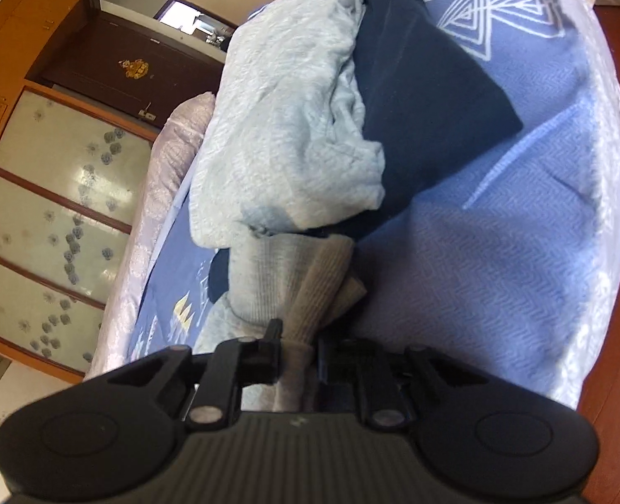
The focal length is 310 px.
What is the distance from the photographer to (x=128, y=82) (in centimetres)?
184.5

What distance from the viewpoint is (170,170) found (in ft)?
3.00

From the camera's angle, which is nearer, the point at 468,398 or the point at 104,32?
the point at 468,398

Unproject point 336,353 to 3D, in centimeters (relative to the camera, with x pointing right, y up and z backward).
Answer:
(0.9, -3.2, -9.5)

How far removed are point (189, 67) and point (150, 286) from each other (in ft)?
7.03

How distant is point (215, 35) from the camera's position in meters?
2.25

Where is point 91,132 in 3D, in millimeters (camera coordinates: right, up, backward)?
(-1541, 859, -1691)

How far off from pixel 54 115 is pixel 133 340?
6.217ft

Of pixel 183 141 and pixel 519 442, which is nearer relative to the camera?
pixel 519 442

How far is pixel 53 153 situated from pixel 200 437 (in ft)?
8.08

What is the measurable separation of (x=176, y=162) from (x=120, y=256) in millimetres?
1456

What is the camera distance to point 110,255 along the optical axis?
193.3 centimetres

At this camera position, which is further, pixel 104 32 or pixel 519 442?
pixel 104 32

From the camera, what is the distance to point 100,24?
1.64m

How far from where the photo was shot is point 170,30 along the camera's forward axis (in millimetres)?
2022

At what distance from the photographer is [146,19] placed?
6.209 ft

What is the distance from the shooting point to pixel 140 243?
898 millimetres
